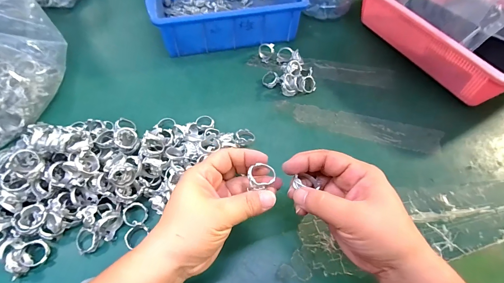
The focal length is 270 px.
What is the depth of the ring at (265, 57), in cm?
44.7
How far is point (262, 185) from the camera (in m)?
0.243
